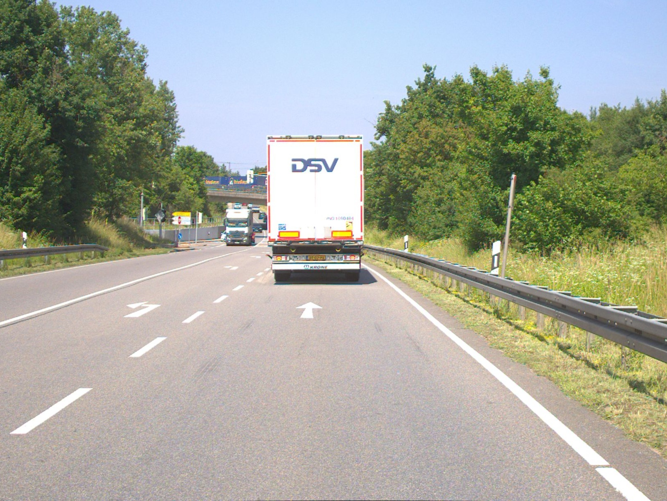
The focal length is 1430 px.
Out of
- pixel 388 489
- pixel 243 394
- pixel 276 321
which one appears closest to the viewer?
pixel 388 489

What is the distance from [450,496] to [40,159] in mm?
61999

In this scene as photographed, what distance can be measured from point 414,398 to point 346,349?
5.17m

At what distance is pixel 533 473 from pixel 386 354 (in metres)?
8.33

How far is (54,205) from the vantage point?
6911cm

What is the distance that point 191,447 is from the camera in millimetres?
9719

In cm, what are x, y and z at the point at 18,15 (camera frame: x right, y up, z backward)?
(-1587, 1172, -7210)

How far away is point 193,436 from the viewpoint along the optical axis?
34.0 feet

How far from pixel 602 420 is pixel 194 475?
374cm

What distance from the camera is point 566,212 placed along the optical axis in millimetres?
39932

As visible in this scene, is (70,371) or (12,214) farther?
(12,214)

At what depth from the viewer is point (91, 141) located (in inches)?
2909

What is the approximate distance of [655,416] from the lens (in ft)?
35.4

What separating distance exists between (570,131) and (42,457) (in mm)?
45804

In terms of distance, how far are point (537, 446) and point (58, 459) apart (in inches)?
127

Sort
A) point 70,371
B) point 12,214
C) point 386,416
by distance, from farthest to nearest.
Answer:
point 12,214 > point 70,371 > point 386,416

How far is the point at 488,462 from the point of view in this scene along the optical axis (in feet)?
30.1

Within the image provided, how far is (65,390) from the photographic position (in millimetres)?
13212

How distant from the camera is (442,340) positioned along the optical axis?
19.1 meters

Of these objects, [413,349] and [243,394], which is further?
[413,349]

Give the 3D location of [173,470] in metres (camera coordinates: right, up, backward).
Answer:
(-1.00, -1.36, -8.89)

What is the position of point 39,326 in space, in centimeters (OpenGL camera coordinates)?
(-435, -112, -2119)

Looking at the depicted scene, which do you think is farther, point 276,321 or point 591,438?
point 276,321
